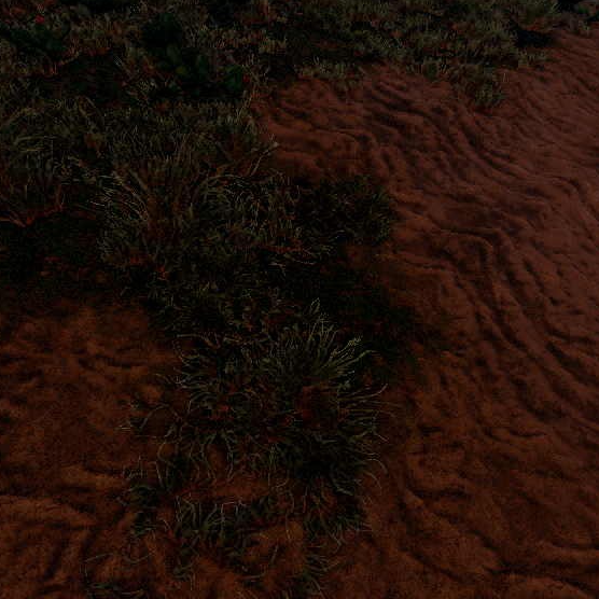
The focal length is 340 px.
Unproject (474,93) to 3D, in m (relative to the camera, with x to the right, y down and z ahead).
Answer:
(1.88, -2.22, 3.85)

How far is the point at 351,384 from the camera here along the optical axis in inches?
68.0

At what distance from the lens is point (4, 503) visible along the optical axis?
3.96ft

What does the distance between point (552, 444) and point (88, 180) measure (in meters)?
3.03

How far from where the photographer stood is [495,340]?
2080 mm

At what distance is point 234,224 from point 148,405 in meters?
1.17

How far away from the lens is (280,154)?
9.06ft

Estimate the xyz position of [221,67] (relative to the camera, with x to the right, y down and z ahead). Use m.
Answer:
(-0.74, -2.18, 3.27)

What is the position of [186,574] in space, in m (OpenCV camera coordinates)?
(-0.38, 0.93, 1.12)

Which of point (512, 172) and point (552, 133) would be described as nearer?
point (512, 172)

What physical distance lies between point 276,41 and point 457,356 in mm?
4003

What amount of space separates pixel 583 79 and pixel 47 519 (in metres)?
7.10

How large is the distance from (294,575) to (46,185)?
7.97 ft

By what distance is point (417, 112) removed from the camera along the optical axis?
3601 millimetres

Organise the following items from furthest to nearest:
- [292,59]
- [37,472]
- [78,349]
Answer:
1. [292,59]
2. [78,349]
3. [37,472]

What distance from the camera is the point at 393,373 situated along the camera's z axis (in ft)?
5.95

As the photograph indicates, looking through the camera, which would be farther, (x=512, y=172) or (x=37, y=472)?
(x=512, y=172)

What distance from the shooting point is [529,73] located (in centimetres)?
473

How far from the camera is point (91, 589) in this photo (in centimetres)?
113

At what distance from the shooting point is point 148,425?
1.45m

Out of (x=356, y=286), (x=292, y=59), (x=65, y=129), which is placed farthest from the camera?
(x=292, y=59)

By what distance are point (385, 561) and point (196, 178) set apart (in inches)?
89.2

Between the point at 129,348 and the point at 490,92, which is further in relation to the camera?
the point at 490,92
